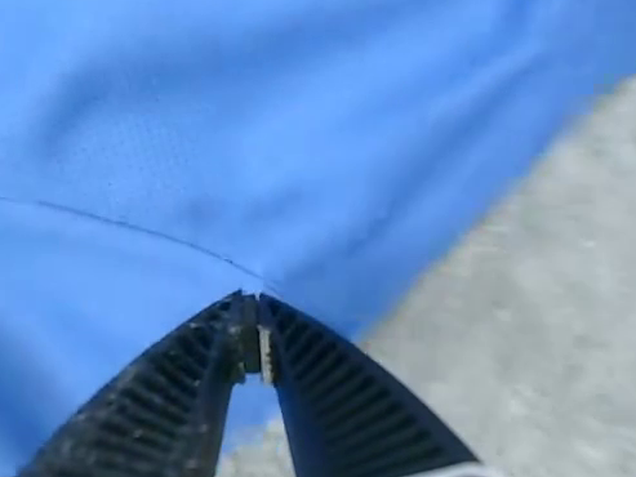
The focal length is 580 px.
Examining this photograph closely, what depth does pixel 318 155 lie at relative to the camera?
0.432 ft

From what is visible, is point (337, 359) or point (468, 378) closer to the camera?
point (337, 359)

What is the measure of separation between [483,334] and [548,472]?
5.4 cm

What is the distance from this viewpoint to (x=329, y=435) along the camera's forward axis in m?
0.092

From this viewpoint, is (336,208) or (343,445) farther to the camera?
(336,208)

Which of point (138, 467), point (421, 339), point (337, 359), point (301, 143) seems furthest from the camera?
point (421, 339)

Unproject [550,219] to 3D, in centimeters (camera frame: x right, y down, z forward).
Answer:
(5.7, -0.5, 14.6)

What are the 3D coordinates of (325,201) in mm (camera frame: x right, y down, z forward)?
(2, -8, 134)

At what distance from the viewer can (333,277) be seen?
14.1 centimetres

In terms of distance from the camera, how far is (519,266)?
15.0 centimetres

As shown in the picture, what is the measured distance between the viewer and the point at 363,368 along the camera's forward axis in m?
0.106

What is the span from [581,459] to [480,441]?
0.108 feet

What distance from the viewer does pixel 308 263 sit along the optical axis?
5.44 inches

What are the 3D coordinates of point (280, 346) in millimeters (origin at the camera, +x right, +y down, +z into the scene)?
(-7, 21, 114)

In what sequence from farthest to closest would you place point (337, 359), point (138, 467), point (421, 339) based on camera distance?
point (421, 339) > point (337, 359) > point (138, 467)

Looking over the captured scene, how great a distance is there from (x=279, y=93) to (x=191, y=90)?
0.019 m

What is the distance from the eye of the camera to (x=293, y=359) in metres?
0.110

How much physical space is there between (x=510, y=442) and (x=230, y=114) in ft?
0.395

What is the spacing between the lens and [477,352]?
158 millimetres

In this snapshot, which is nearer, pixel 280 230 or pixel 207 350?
pixel 207 350

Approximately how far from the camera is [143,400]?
0.095 metres
